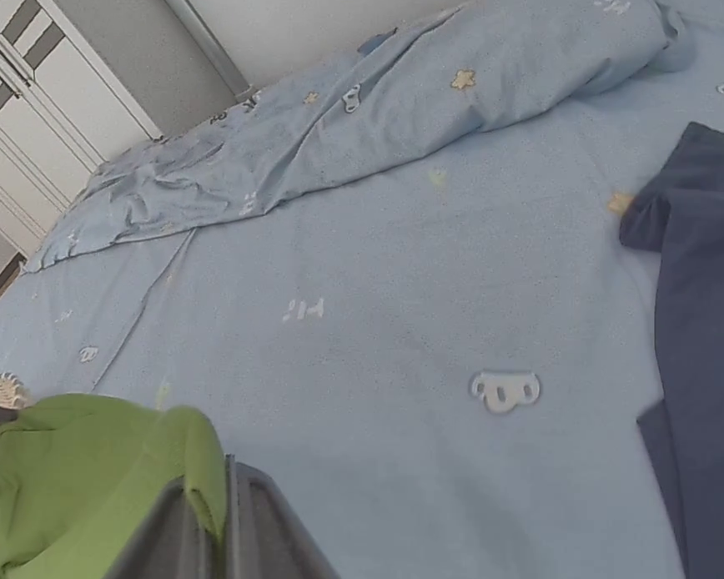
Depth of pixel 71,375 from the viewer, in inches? Maybe 22.6 in.
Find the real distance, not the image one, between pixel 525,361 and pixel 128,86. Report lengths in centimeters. Roughly 135.4 cm.
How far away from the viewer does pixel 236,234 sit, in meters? Its depth is about 0.657 m.
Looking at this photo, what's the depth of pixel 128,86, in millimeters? 1138 mm or so.
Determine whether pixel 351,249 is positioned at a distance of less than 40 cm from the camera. No
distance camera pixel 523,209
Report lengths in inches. 17.5 in or so.
